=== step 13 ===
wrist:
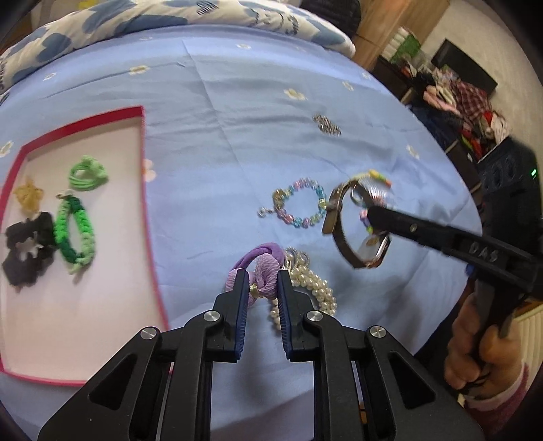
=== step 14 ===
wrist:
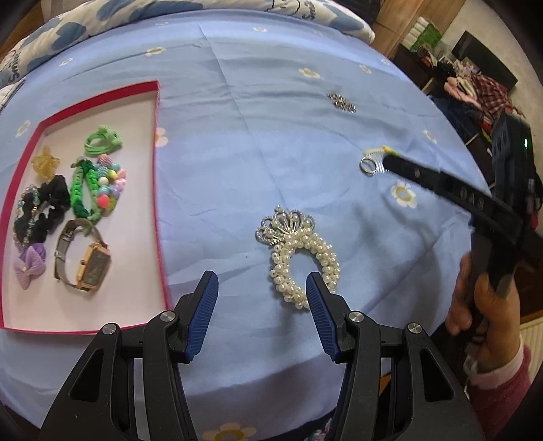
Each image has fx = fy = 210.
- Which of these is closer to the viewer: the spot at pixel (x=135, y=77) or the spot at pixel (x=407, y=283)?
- The spot at pixel (x=407, y=283).
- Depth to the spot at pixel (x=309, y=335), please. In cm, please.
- Approx. 13.7 centimeters.
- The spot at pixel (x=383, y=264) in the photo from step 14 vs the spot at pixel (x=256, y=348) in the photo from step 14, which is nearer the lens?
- The spot at pixel (x=256, y=348) in the photo from step 14.
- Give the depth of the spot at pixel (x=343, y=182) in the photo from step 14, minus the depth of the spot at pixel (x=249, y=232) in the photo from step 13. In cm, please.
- 3.0 centimeters.
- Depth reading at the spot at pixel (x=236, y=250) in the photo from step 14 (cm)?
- Approx. 16.0 centimeters.
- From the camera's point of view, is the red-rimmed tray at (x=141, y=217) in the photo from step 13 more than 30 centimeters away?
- No.
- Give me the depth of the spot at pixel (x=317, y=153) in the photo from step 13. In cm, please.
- Approx. 28.0 centimeters.
